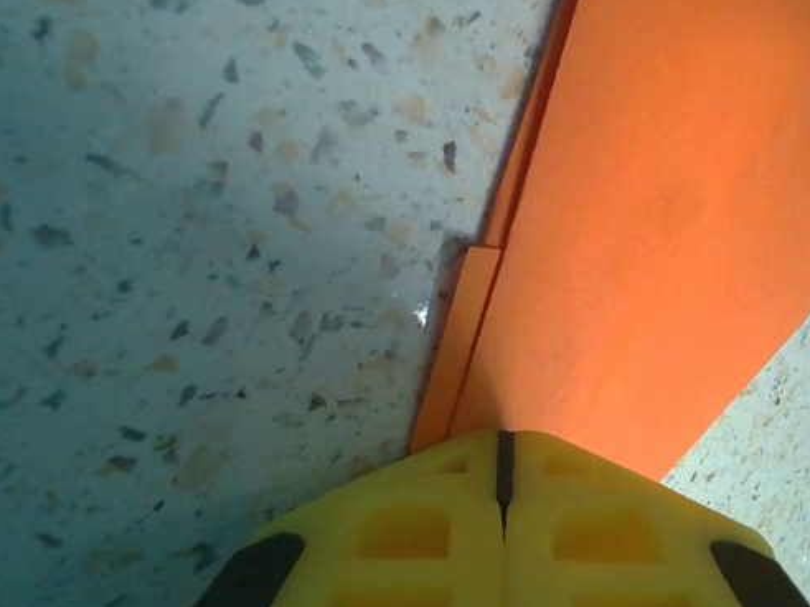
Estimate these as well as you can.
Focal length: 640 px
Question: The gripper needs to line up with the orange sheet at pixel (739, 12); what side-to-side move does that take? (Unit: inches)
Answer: Right: 1.5 inches

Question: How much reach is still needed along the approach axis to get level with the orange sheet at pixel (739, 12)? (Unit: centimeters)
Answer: 4.0 centimeters

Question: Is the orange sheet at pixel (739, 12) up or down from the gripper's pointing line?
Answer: Up

